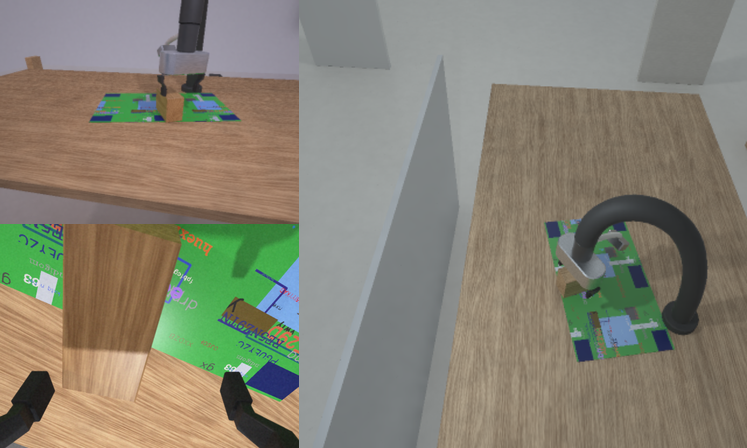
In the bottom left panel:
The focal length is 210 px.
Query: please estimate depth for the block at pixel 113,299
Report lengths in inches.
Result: 4.2 inches
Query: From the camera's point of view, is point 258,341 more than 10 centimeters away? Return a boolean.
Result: true
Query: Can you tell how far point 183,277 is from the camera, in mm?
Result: 170 millimeters
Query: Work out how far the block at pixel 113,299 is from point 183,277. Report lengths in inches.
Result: 3.3 inches
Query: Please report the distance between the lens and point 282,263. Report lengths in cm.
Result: 15.7 centimeters
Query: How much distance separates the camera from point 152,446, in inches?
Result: 12.5 inches
